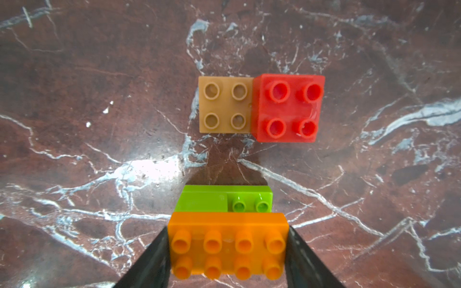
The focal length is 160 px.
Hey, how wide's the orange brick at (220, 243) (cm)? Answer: roughly 3.2 centimeters
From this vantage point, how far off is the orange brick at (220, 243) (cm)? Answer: Somewhere near 8.0 centimeters.
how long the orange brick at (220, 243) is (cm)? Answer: About 5.8 centimeters.
